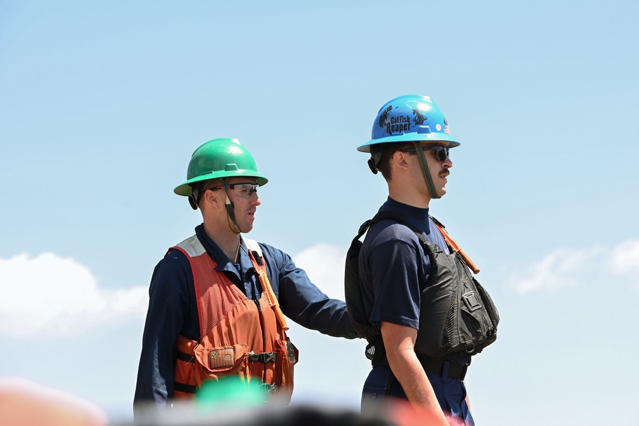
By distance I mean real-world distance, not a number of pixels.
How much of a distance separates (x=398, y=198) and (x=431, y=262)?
0.61 meters

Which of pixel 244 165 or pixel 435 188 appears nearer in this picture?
pixel 435 188

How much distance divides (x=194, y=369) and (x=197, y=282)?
1.87 feet

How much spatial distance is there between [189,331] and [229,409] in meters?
8.89

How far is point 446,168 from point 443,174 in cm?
6

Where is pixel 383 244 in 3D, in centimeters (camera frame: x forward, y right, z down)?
(831, 31, 15)

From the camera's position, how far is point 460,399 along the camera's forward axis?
8.38 metres

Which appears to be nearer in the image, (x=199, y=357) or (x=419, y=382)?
(x=419, y=382)

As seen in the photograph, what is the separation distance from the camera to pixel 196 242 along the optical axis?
11.0 meters

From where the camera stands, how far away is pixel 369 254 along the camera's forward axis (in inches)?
335

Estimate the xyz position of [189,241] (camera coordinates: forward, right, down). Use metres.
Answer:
(11.08, -0.85, 0.18)

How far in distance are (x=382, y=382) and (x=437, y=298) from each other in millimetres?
496

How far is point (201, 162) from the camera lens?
11.6m

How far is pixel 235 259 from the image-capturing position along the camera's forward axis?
438 inches

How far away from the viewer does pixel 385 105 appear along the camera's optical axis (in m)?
9.49

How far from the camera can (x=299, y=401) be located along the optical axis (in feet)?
5.49

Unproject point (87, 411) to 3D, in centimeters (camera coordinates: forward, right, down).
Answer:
(167, -23, 20)

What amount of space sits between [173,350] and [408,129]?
88.0 inches

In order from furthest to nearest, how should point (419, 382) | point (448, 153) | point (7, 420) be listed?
1. point (448, 153)
2. point (419, 382)
3. point (7, 420)

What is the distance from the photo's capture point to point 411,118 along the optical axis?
9156 mm

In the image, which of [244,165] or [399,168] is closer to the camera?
[399,168]

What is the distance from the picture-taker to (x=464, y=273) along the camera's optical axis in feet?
28.5

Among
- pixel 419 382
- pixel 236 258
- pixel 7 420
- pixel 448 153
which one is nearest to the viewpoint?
pixel 7 420
